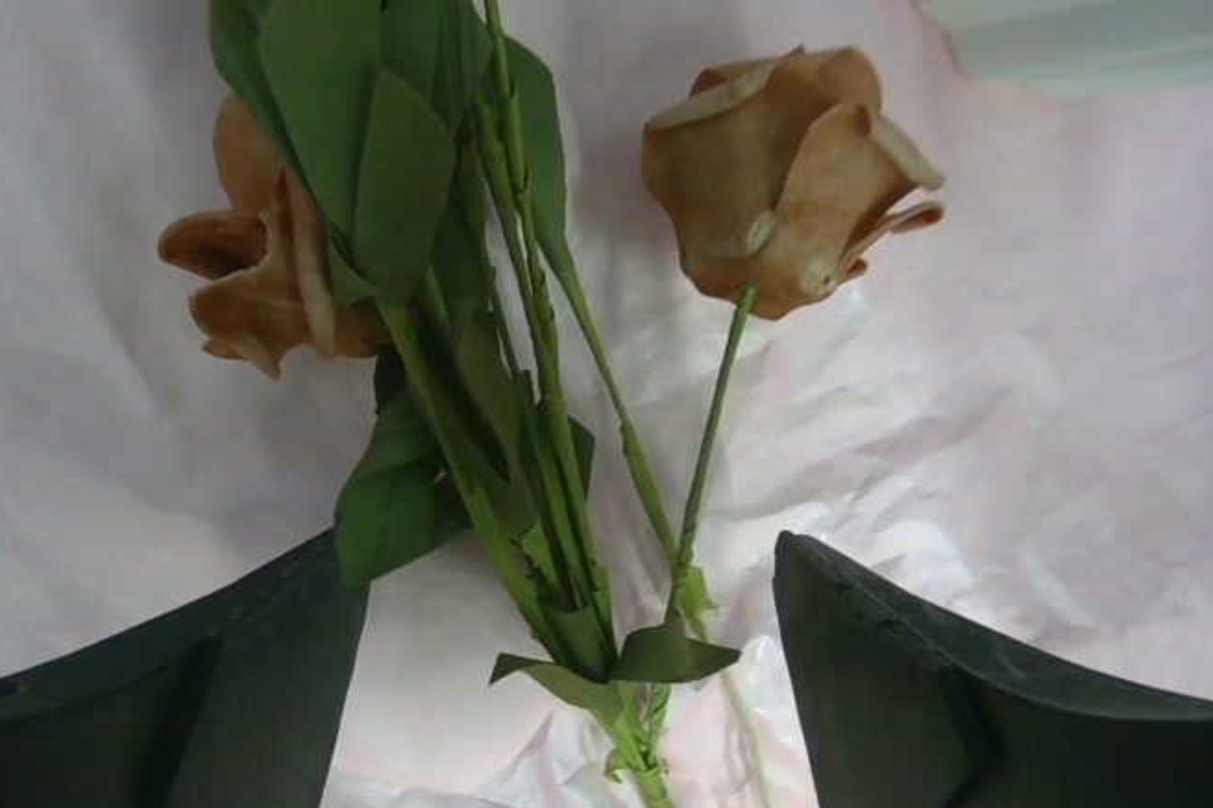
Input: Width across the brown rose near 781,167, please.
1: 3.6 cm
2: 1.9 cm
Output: 1
